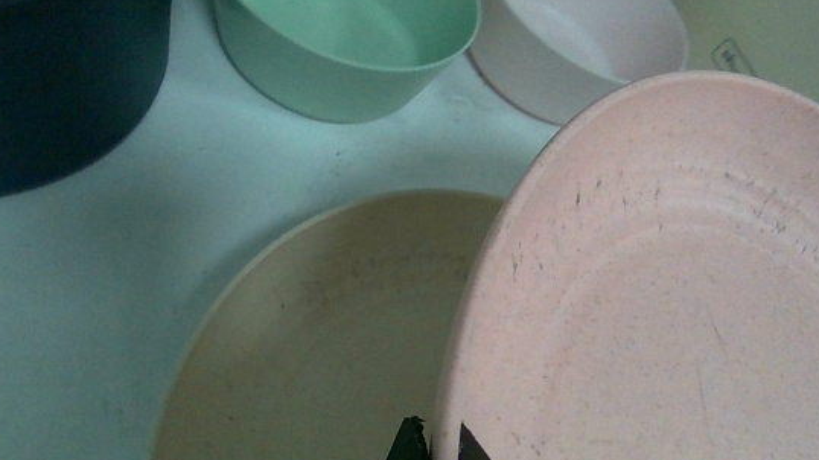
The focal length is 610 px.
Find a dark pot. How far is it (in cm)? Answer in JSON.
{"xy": [14, 60], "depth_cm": 15.7}
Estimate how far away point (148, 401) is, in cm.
18.9
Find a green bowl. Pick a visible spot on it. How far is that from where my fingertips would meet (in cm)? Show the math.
Where the fingertips would meet: at (418, 425), depth ≈ 10.2 cm
Green bowl: at (343, 14), depth ≈ 30.0 cm
Ahead = object depth − fingertip depth = 30.0 − 10.2 = 19.8 cm
Right of the fingertips ≈ -2.0 cm
Down from the fingertips ≈ -16.1 cm
Total distance = √(ahead² + right² + down²) = √(19.8² + (-2.0)² + (-16.1)²) = 25.6 cm
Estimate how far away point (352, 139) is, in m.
0.269
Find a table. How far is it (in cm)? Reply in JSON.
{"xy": [14, 349], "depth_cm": 18.5}
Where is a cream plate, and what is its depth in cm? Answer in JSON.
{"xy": [288, 427], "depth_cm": 19.0}
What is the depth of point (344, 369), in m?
0.206
